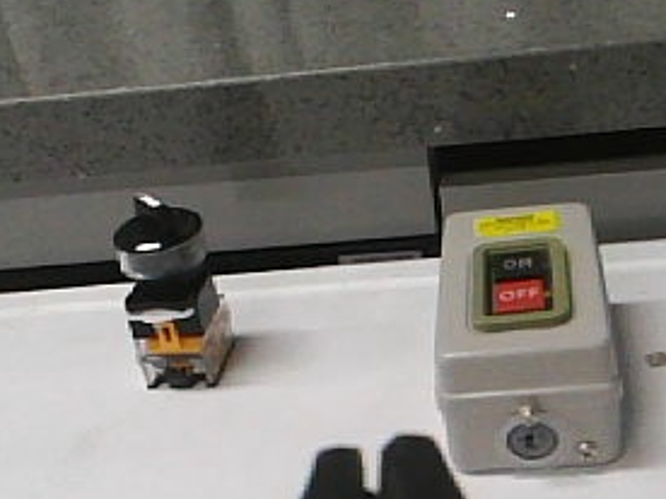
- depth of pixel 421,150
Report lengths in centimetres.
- ~51.1 cm
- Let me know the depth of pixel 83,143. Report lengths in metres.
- ~0.517 m
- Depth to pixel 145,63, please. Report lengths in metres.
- ~0.535 m
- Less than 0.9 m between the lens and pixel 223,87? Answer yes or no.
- yes
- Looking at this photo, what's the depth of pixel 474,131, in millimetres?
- ~491 mm
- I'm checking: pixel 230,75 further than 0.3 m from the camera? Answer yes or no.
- yes
